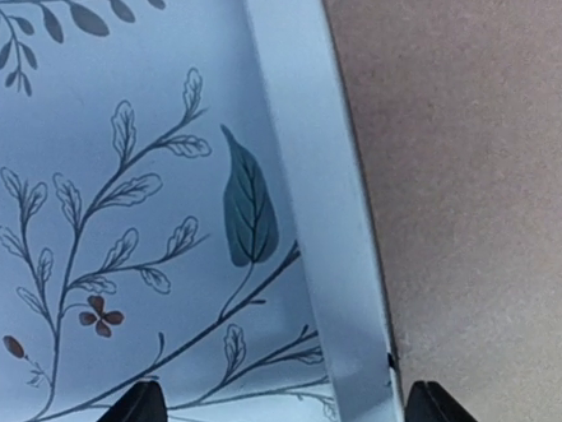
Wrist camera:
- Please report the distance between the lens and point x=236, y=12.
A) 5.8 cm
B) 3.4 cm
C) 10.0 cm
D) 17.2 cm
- C
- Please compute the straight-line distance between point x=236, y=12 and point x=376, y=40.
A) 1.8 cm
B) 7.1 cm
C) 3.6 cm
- C
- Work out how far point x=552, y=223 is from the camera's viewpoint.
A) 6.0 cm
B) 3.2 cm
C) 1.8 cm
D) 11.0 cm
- D
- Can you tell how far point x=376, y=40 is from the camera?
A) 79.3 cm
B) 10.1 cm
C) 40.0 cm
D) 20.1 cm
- B
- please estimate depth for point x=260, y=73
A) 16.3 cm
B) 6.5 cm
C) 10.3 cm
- C
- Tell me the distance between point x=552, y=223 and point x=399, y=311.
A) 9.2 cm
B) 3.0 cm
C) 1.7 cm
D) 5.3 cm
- D
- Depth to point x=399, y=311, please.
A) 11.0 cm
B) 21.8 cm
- A
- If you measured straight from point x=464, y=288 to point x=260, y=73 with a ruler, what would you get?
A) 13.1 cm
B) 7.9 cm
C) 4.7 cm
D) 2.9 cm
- B
